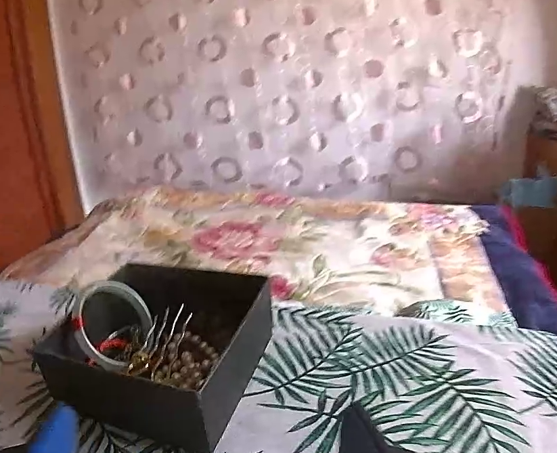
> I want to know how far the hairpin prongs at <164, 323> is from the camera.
Depth: 32.5 centimetres.
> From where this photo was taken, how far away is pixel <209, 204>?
145.0 centimetres.
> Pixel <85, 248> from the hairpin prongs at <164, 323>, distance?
The distance is about 86.5 centimetres.
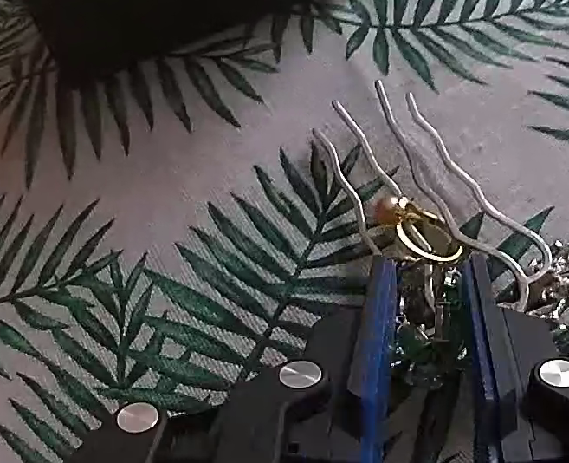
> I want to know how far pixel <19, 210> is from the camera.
Depth: 17.5 centimetres.
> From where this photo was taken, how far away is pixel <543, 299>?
12.9 centimetres.
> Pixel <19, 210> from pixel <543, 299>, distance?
The distance is about 17.1 centimetres.
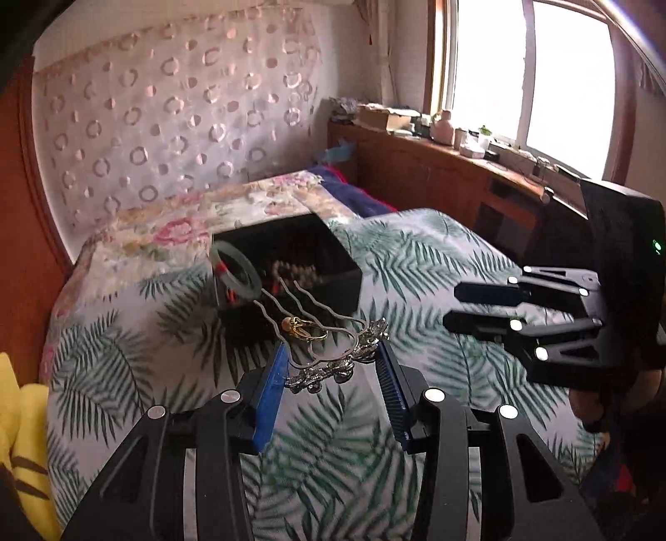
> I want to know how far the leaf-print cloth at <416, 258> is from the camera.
Depth: 33.6 centimetres.
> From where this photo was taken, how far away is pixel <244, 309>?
19.3 centimetres.
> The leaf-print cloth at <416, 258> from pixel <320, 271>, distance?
The distance is about 13.9 centimetres.
